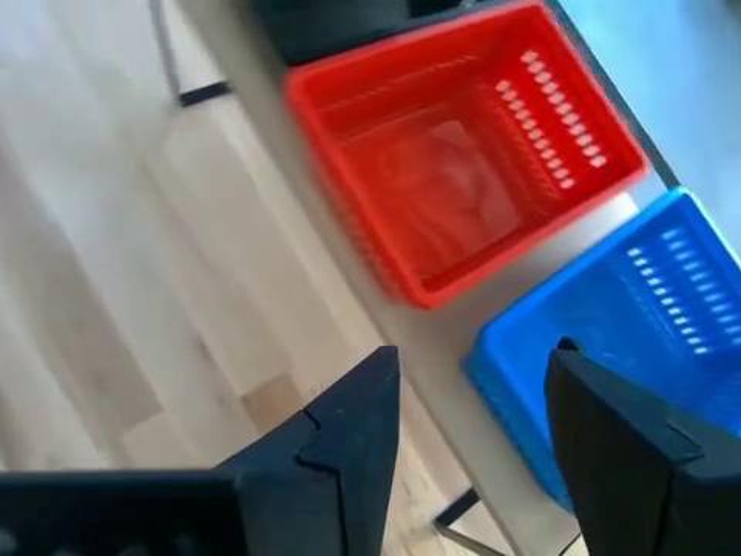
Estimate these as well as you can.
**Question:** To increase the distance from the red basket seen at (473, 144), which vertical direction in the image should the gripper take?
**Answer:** down

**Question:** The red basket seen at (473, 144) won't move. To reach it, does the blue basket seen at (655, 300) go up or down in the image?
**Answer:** up

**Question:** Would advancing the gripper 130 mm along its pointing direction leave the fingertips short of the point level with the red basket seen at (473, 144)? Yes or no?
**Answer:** yes

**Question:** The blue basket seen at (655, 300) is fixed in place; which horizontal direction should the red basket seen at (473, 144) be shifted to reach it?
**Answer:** right

